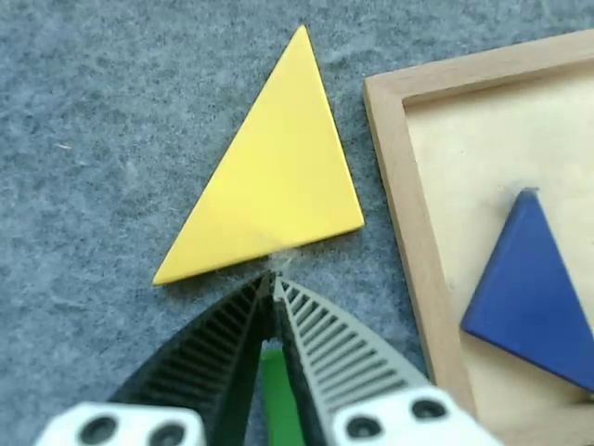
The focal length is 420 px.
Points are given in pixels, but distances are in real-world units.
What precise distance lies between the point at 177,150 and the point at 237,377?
8.1 centimetres

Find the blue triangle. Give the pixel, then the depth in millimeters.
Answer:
[529,289], 127 millimeters

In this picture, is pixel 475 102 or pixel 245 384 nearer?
pixel 245 384

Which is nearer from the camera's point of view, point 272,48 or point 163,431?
point 163,431

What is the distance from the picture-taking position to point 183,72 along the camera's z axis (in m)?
0.142

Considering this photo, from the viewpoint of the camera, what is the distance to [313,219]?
12.8cm

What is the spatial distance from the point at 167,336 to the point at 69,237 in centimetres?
4.6

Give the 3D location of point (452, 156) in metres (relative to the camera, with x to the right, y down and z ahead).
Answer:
(0.050, -0.021, 0.134)

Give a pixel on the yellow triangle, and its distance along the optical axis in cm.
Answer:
(274,186), 12.9 cm

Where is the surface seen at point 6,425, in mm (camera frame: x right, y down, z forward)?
(-93, 65, 134)

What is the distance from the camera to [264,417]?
131mm

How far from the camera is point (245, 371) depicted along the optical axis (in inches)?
3.76

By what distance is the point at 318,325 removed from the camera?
0.096 m

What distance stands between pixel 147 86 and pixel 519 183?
126mm

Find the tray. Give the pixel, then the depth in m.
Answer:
(399, 186), 0.130 m

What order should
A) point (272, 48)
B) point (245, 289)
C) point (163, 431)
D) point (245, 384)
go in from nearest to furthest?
point (163, 431) < point (245, 384) < point (245, 289) < point (272, 48)

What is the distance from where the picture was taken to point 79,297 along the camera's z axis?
137 millimetres

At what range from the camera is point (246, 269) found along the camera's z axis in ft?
0.444

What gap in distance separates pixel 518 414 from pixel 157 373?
10.8 cm

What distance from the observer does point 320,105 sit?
13.1cm
